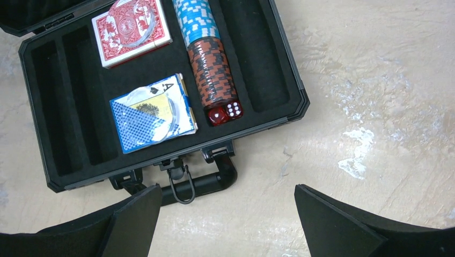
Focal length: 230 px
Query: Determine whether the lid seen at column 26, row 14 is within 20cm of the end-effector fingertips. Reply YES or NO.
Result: NO.
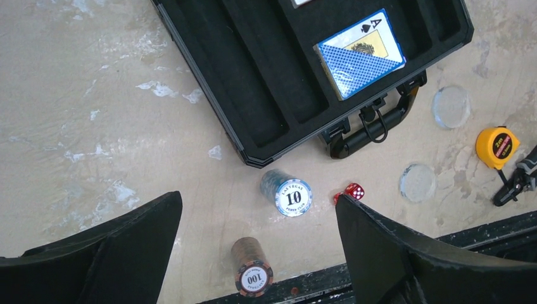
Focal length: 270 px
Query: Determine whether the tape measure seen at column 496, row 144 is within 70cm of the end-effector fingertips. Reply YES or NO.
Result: YES.
